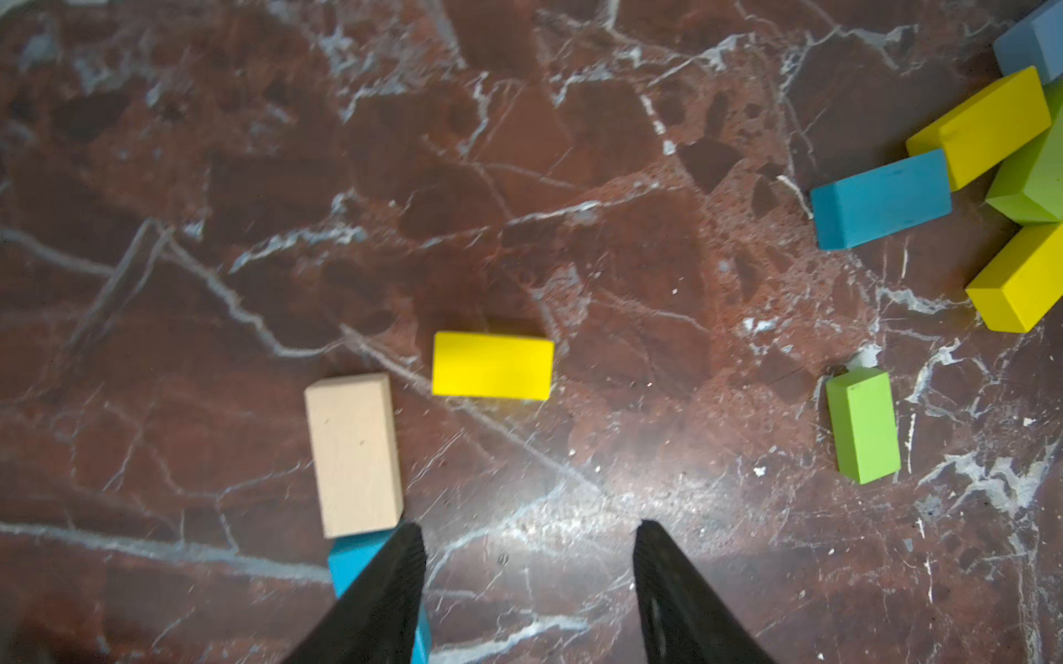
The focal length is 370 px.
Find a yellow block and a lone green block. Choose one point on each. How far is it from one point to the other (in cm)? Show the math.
Yellow block: pixel (491, 366), depth ≈ 15.7 cm
Lone green block: pixel (862, 425), depth ≈ 18.6 cm
Gap across the image ≈ 18.5 cm
Depth gap = 18.6 − 15.7 = 2.9 cm
Straight-line distance = √(gap across the image² + depth gap²) = √(18.5² + 2.9²) = 18.7 cm
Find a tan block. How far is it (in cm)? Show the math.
Location: (353, 454)
Edges: (345, 376), (365, 533)
Span in pixels = √((365 − 345)² + (533 − 376)²) = 158 px
Actual span ≈ 6.2 cm
Distance from the camera = focal length × actual span ÷ span in pixels = 370 × 6.2 ÷ 158 = 14.5 cm
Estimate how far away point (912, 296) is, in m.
0.198
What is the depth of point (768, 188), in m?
0.182
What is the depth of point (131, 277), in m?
0.148
